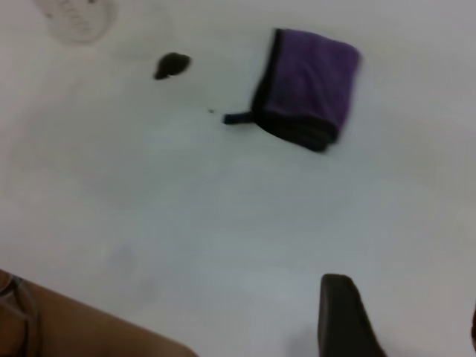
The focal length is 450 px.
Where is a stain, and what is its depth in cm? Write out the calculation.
Pixel: (172, 63)
Edge pixels: (157, 69), (190, 58)
Span in pixels = sqrt((190 - 157)^2 + (69 - 58)^2) = 35 px
Actual span ≈ 4.2 cm
Distance from the camera = focal length * actual span / span in pixels = 450 * 4.2 / 35 = 54.0 cm
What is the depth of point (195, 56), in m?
0.54
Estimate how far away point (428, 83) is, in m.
0.51
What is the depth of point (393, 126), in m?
0.49
